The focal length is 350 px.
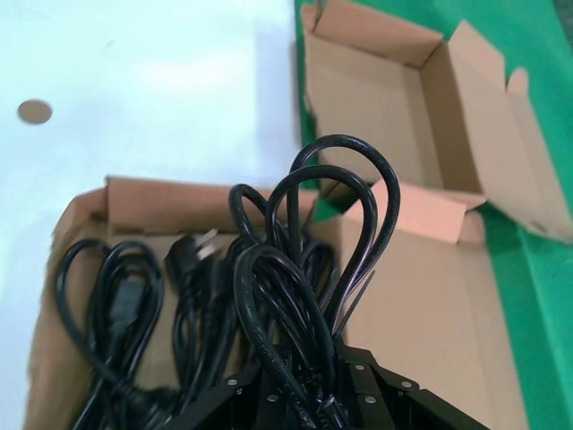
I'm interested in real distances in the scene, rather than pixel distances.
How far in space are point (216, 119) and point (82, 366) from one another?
25.8 cm

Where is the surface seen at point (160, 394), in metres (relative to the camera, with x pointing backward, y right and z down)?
(-0.248, -0.091, 0.127)

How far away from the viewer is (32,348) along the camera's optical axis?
0.23 meters

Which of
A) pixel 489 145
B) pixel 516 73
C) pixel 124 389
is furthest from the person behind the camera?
pixel 516 73

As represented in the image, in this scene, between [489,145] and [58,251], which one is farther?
[489,145]

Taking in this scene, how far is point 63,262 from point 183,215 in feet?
0.31

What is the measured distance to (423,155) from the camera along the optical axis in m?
0.45

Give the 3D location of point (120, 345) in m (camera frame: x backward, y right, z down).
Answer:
(-0.262, -0.127, 0.097)

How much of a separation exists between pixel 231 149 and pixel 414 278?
9.26 inches

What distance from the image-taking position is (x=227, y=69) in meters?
0.41

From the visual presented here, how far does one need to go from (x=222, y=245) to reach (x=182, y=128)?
13.3 centimetres

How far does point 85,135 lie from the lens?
32.5 cm

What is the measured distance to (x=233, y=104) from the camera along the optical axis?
0.39 metres

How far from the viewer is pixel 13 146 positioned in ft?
0.99

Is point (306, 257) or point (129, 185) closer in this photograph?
point (129, 185)

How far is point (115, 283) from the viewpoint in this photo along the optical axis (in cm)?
27.4

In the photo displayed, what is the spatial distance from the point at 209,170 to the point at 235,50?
16.7cm

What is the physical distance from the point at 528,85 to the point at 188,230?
626 mm

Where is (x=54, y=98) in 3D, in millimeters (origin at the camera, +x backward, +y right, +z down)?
(-328, -222, -112)

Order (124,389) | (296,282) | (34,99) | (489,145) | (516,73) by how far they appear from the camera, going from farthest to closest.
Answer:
(516,73)
(489,145)
(34,99)
(124,389)
(296,282)

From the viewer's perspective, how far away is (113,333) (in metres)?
0.26

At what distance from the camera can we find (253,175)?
36.8cm

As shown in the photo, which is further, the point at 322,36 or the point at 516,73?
the point at 516,73
